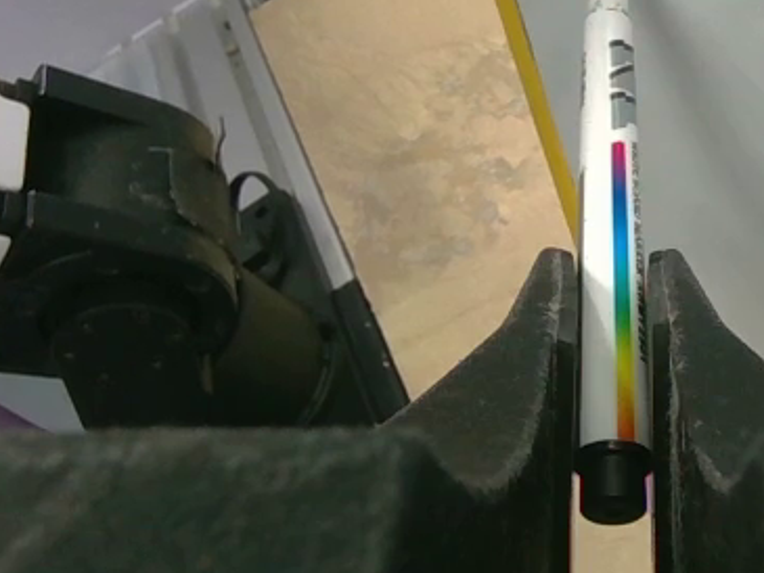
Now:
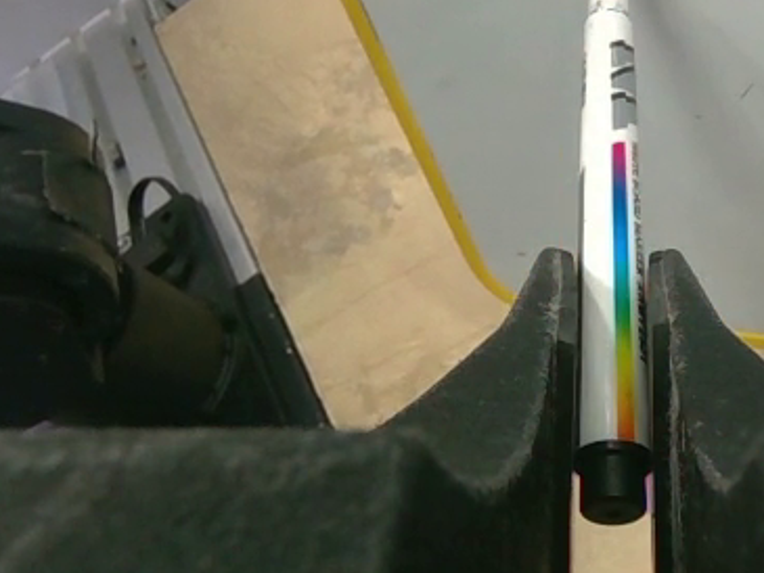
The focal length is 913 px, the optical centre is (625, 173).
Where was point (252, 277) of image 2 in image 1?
[347, 282]
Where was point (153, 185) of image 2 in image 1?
[252, 179]
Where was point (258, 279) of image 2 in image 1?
[354, 285]
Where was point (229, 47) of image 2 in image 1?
[326, 39]
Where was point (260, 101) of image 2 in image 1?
[358, 98]
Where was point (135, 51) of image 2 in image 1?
[228, 36]
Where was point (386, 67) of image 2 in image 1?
[537, 88]
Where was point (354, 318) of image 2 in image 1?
[455, 335]
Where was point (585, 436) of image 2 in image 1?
on the gripper
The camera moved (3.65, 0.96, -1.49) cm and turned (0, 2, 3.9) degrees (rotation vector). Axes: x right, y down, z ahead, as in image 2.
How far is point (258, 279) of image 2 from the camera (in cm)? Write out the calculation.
Match in image 1: (354, 285)
Lens distortion: small
With the camera's turn undone = (354, 285) rotated by (0, -2, -3.9) degrees = (327, 306)
Disparity in x = 327 − 258 = 69 px
Pixels from centre = 327 − 625 = -298 px
Depth = (focal length × move right − pixels from centre × move ahead) / disparity = (913 × 3.65 − (-298) × (-1.49)) / 69 = (3332.45 − 444.02) / 69 = 2888.43 / 69 = 41.9 cm
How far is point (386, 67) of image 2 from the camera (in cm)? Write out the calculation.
Match in image 1: (537, 88)
Lens distortion: small
With the camera's turn undone = (537, 88) rotated by (0, -2, -3.9) degrees = (499, 95)
Disparity in x = 499 − 386 = 113 px
Pixels from centre = 499 − 625 = -126 px
Depth = (focal length × move right − pixels from centre × move ahead) / disparity = (913 × 3.65 − (-126) × (-1.49)) / 113 = (3332.45 − 187.74) / 113 = 3144.71 / 113 = 27.8 cm
